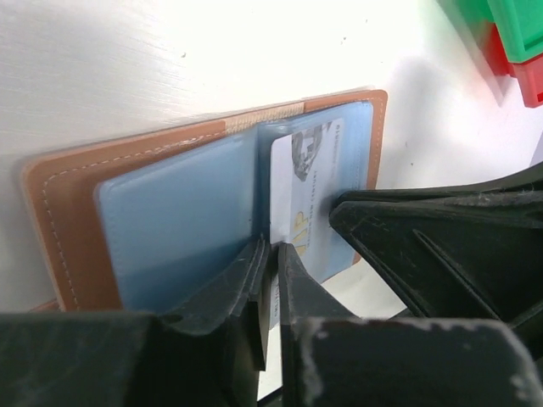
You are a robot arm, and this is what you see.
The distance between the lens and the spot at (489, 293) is 0.143 meters.
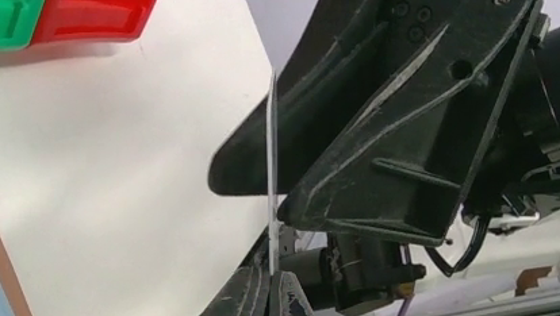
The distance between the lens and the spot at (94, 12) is 0.383 meters.
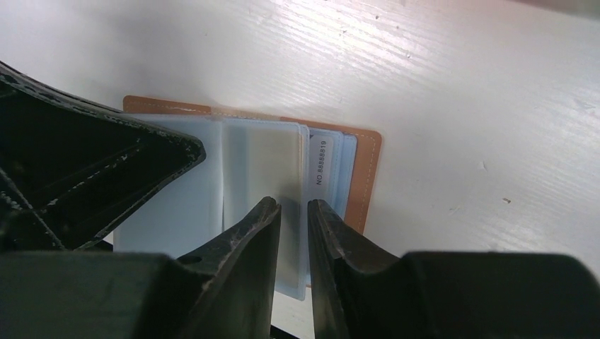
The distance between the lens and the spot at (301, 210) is 0.178 meters.
